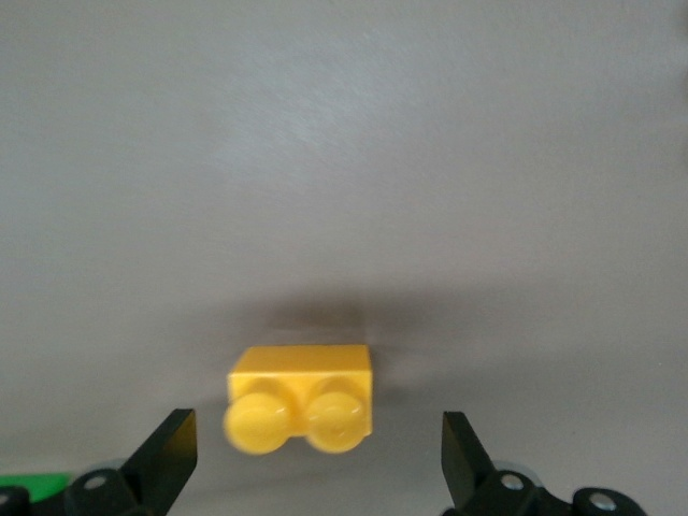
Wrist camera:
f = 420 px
- Are my finger tips less than 1 centimeter off from the small orange-yellow two-stud plastic block? Answer in JSON.
- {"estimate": false}
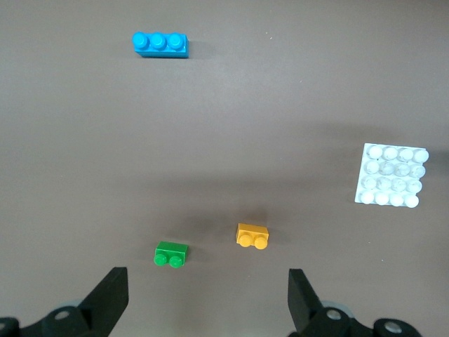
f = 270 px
- Are my finger tips less than 100 centimeters off from the green brick? Answer in JSON.
- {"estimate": true}
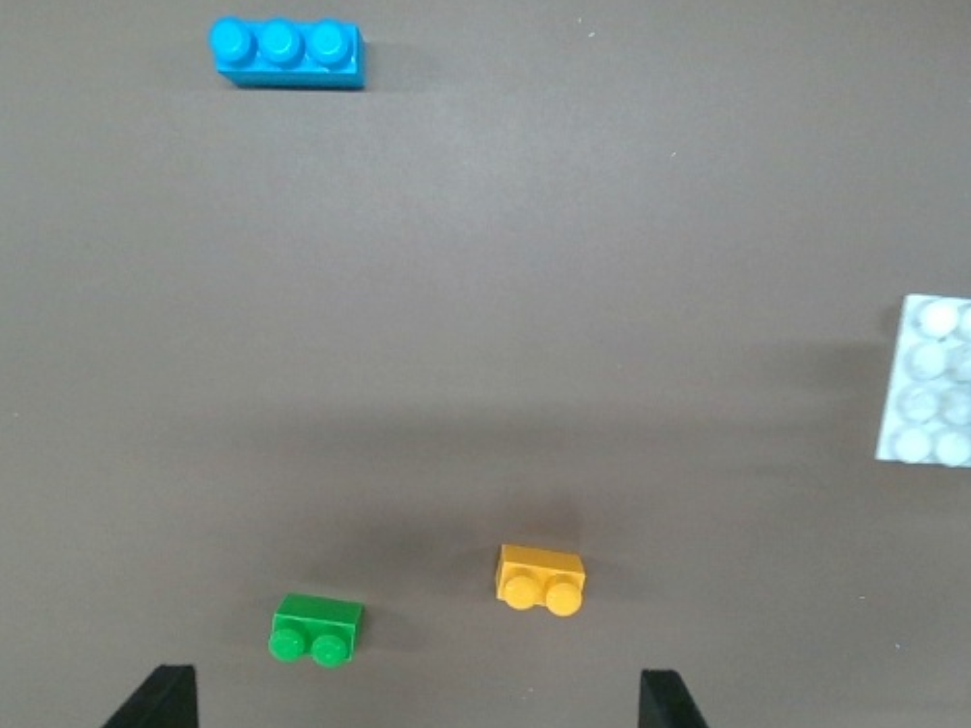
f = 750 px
- Are my finger tips less than 20 centimeters off from the small orange-yellow two-stud plastic block? Answer in JSON.
- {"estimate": false}
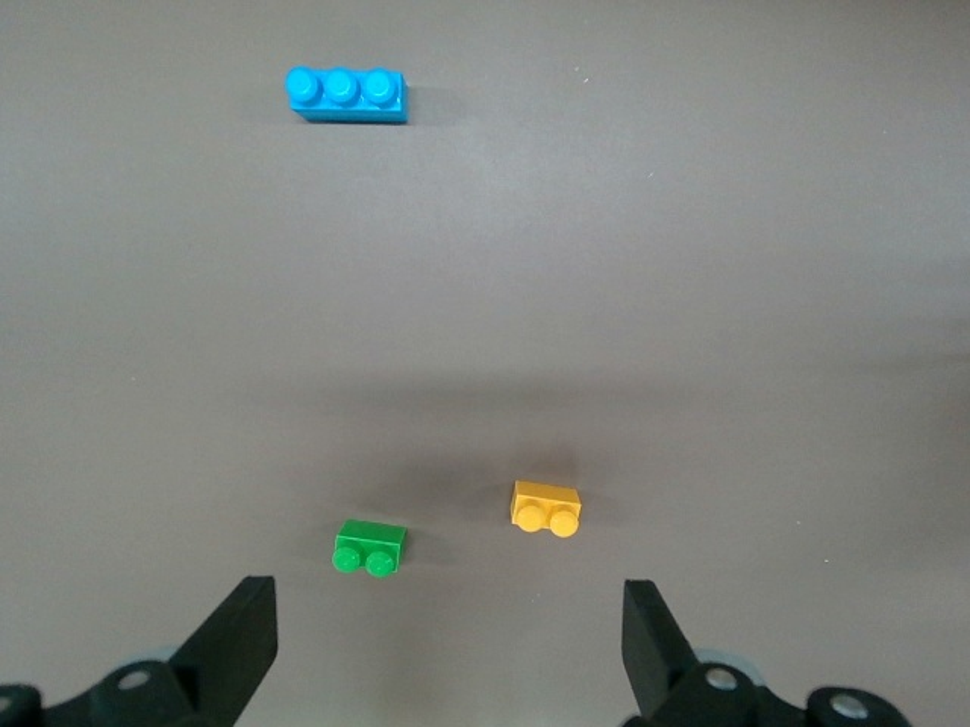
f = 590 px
- Are my finger tips less than 73 centimeters off from the green two-stud brick at [372, 546]? Answer in JSON.
- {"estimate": true}
